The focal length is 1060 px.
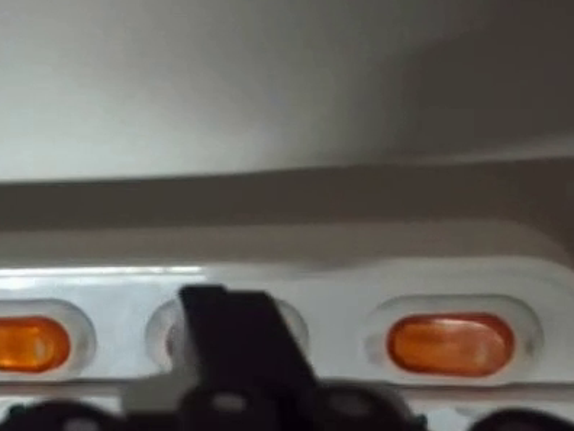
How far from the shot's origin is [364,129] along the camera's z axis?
242 millimetres

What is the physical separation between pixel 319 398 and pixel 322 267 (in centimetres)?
8.4

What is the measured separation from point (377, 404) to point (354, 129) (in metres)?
0.115

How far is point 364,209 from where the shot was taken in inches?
9.69

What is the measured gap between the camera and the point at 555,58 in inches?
9.41

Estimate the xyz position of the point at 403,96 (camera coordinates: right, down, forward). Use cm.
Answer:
(2.4, -2.5, 24.0)

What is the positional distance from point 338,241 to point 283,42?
45 millimetres

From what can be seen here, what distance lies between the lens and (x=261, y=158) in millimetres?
243

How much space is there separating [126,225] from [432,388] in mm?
75

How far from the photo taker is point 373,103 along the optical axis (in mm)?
240

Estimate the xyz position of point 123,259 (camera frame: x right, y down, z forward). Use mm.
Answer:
(-33, 9, 218)

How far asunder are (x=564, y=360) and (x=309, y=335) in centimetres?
4.9

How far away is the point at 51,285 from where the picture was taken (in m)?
0.213

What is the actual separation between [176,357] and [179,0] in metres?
0.078

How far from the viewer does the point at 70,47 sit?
23.6cm

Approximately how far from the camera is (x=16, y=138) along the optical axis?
0.791 ft

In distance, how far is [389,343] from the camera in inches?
8.74

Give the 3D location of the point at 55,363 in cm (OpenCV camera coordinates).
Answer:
(-4.8, 3.1, 21.8)
